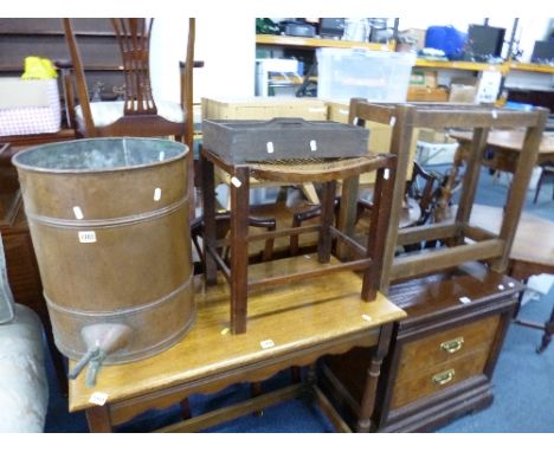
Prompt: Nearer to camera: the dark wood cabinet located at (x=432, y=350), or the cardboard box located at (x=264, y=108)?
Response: The dark wood cabinet.

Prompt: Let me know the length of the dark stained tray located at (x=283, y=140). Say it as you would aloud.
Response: One foot.

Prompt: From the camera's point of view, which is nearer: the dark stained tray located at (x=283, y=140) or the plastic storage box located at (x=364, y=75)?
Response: The dark stained tray.

